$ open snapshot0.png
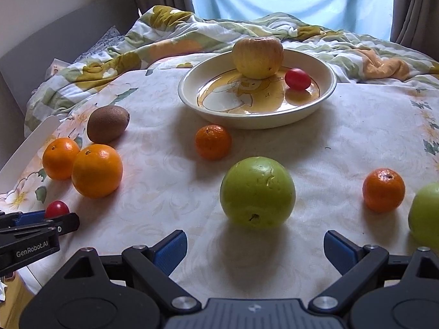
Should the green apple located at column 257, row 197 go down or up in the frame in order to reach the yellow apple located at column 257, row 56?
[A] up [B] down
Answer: A
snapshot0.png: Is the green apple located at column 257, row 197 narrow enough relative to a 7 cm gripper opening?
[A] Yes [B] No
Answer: A
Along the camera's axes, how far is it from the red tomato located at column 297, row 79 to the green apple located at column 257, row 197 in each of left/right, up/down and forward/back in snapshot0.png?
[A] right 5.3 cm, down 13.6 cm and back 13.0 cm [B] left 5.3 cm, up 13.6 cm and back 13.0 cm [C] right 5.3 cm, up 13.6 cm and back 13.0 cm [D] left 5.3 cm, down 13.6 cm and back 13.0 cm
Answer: D
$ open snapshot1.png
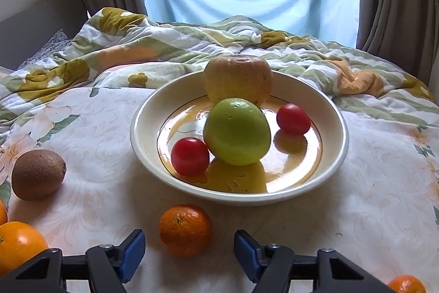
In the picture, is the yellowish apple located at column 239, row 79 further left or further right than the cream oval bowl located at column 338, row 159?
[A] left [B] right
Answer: A
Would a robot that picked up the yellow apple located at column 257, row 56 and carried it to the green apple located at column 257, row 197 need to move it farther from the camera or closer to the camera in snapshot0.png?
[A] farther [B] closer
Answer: B
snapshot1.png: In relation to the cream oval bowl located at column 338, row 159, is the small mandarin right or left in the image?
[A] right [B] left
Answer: B
